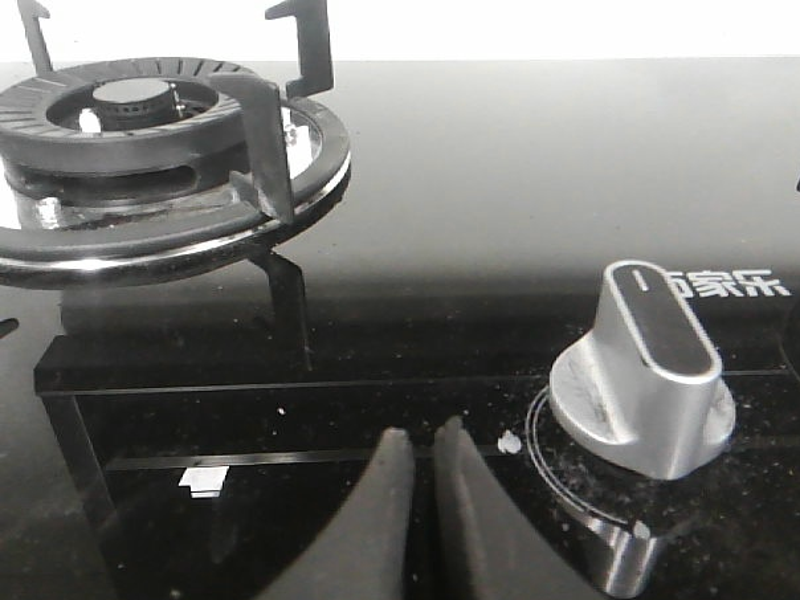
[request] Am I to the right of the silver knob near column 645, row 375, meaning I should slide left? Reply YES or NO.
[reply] NO
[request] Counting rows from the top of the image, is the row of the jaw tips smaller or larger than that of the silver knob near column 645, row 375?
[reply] larger
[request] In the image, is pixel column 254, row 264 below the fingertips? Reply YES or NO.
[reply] NO
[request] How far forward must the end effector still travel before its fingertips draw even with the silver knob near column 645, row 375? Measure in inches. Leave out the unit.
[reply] 1.0
